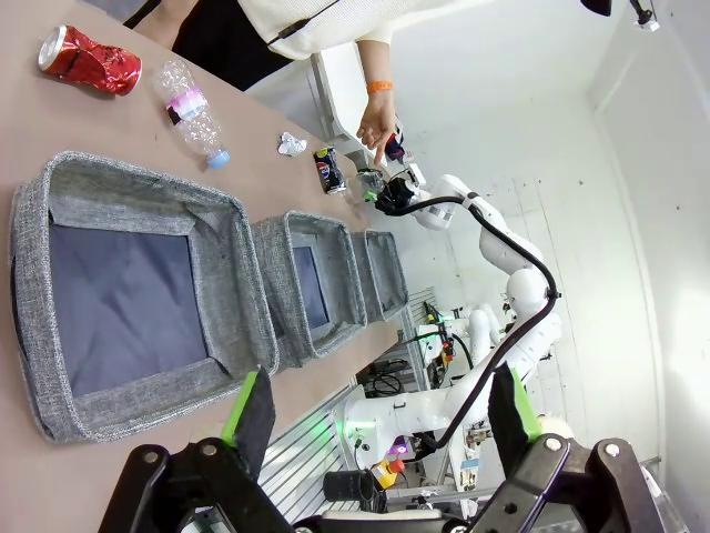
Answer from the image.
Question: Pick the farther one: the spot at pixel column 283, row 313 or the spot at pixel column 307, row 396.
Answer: the spot at pixel column 307, row 396

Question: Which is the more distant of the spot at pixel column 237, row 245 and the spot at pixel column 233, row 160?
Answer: the spot at pixel column 233, row 160

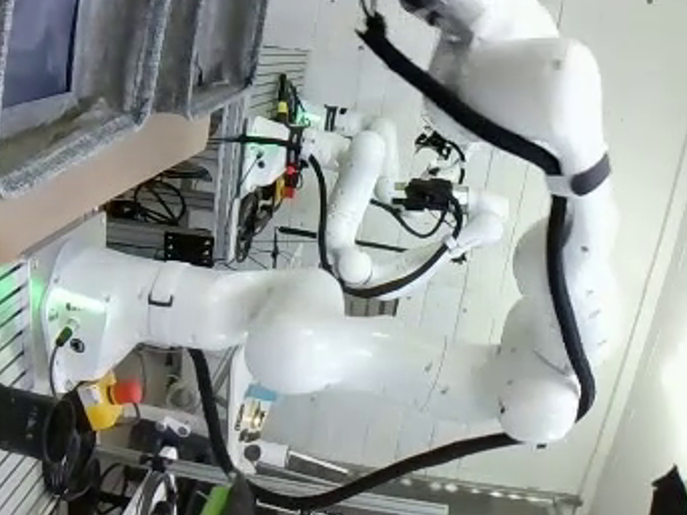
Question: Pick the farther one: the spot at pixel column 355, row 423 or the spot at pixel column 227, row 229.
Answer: the spot at pixel column 355, row 423

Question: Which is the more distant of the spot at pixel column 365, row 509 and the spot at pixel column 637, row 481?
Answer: the spot at pixel column 365, row 509

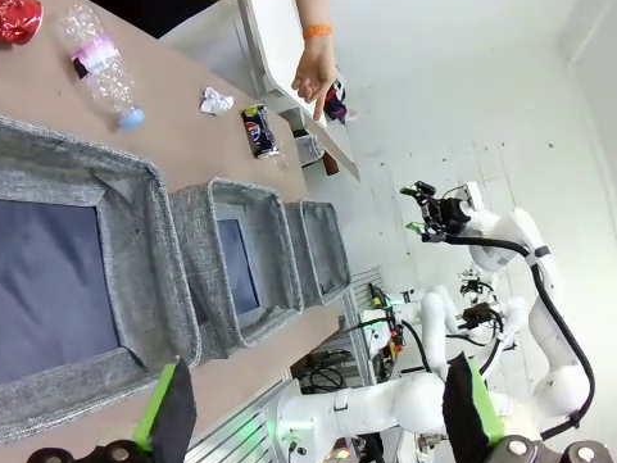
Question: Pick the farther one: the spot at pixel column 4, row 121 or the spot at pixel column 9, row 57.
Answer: the spot at pixel column 9, row 57

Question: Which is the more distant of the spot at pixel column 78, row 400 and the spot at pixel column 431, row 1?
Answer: the spot at pixel column 431, row 1

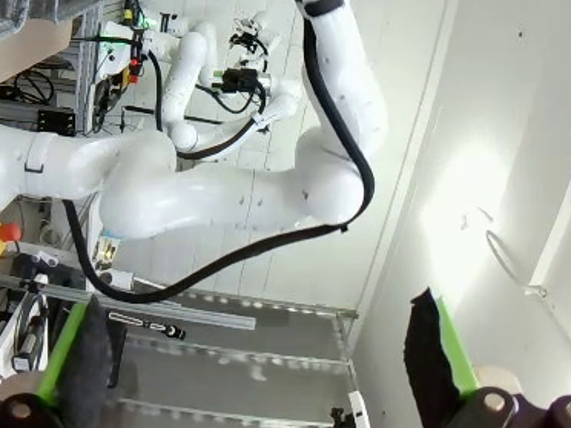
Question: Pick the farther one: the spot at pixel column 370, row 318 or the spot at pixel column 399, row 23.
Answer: the spot at pixel column 370, row 318

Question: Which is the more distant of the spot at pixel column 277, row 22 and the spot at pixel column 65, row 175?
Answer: the spot at pixel column 277, row 22

